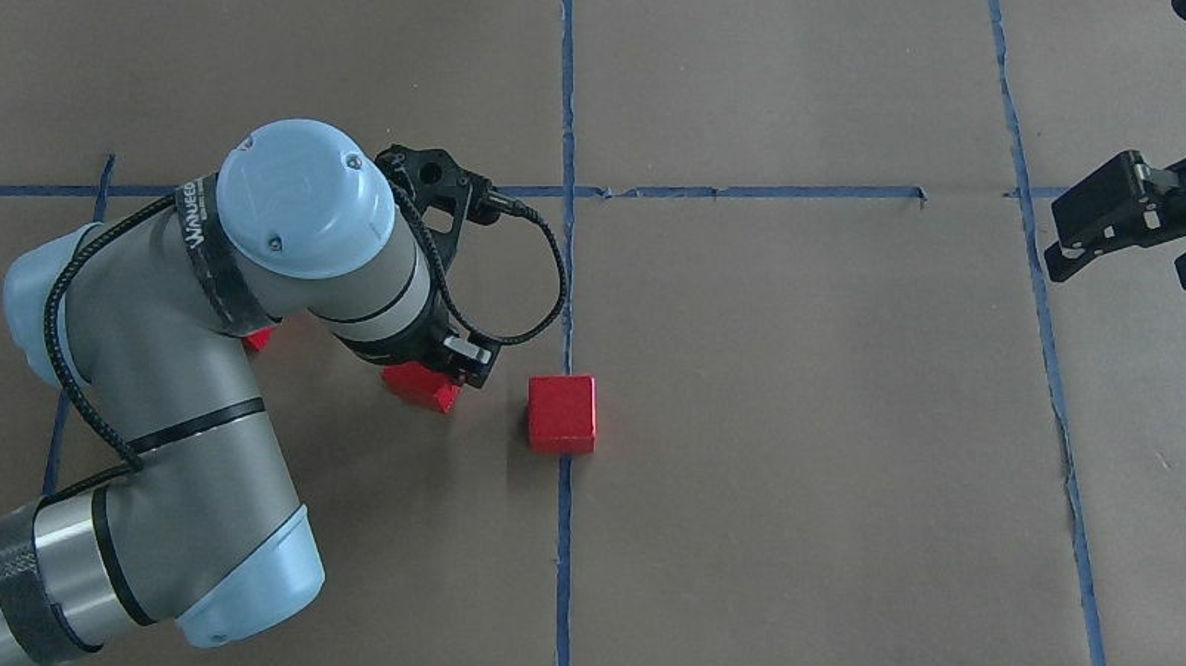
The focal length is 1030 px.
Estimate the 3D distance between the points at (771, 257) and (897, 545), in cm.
25.5
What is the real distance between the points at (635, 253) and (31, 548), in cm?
51.9
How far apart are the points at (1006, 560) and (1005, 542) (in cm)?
1.3
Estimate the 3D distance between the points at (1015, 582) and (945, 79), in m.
0.446
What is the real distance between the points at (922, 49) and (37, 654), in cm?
83.5
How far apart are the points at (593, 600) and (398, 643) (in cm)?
14.7
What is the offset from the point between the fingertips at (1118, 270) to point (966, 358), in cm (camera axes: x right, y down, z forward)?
-1.3, 6.2, 21.9
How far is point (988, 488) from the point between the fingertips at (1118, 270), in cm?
24.4
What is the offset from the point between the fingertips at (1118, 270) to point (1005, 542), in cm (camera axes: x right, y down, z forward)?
-0.3, 20.2, 16.5
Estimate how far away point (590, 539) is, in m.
0.793
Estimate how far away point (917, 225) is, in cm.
89.2
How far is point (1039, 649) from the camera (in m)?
0.766
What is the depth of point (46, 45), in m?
0.940
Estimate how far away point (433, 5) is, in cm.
96.9
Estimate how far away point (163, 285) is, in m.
0.503
